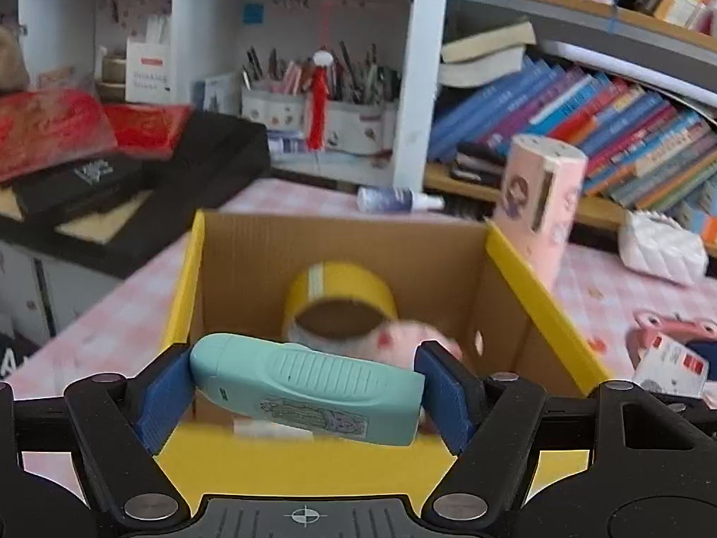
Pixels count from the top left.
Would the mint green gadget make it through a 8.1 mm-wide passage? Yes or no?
No

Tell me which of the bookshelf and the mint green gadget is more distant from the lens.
The bookshelf is further.

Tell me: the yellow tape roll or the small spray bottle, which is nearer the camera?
The yellow tape roll, it seems.

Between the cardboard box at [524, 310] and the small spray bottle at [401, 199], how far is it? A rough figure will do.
Somewhere around 357 mm.

